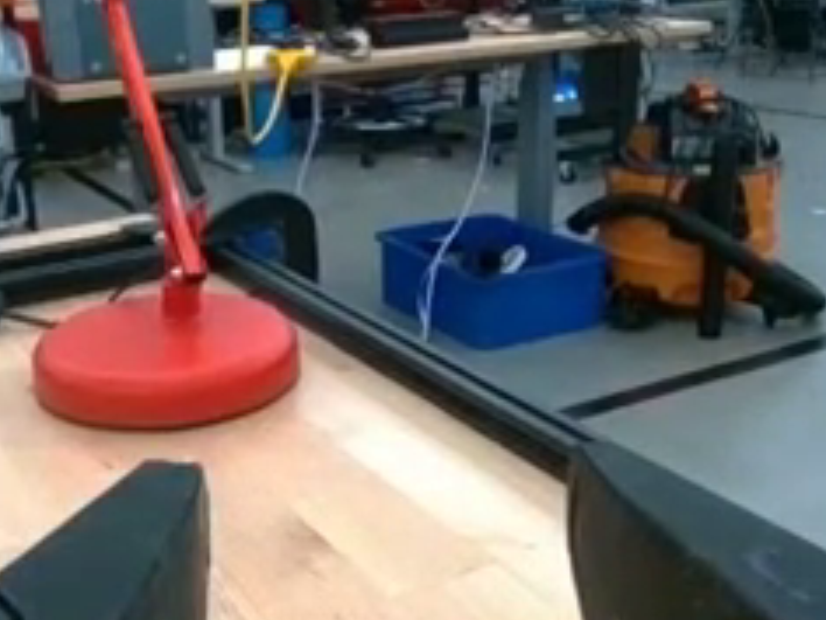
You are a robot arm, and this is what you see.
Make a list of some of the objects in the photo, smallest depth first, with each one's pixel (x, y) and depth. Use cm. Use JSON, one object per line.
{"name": "red round base stand", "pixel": [183, 355], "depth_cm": 57.6}
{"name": "orange shop vacuum", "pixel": [687, 215], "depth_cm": 263.9}
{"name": "blue plastic bin", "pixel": [558, 288], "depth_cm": 273.6}

